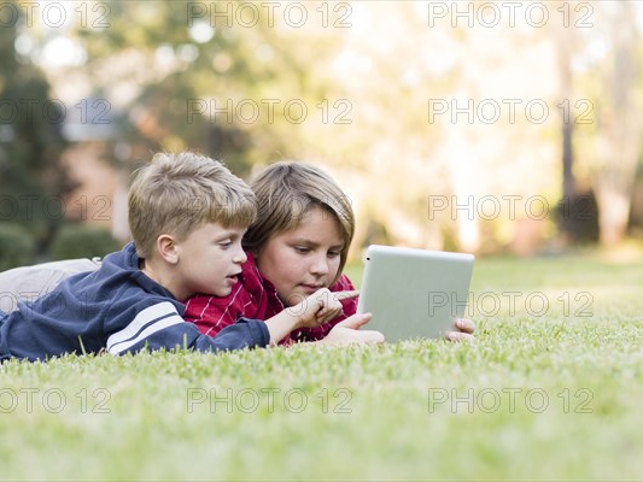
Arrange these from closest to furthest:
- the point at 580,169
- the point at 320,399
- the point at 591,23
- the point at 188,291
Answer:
the point at 320,399, the point at 188,291, the point at 591,23, the point at 580,169

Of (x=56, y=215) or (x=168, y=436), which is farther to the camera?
(x=56, y=215)

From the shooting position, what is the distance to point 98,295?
4078 millimetres

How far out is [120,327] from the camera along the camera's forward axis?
3.92 meters

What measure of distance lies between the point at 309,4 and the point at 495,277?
60.2ft

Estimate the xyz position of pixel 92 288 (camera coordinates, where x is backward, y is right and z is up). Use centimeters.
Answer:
(-413, -111, -23)

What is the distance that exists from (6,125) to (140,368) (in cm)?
3018

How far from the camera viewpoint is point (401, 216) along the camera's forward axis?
29495 mm

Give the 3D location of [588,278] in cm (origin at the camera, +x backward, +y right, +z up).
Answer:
(-1189, 368, -53)

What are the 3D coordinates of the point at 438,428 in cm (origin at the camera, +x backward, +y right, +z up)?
(-222, 30, -49)

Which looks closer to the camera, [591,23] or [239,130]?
[591,23]

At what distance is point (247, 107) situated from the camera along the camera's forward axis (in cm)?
3088

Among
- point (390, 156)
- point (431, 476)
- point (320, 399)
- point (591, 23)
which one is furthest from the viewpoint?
point (390, 156)

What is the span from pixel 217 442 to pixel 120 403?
0.58 m

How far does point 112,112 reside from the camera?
32.7 metres

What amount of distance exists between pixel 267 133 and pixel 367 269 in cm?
2760

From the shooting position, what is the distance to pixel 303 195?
4495 mm

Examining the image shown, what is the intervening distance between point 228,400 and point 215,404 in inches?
2.2

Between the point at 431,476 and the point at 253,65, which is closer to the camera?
the point at 431,476

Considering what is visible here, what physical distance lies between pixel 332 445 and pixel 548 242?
95.2ft

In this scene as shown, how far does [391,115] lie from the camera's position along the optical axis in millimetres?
28221

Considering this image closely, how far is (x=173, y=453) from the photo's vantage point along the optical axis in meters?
2.09

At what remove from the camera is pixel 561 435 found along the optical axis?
217 cm
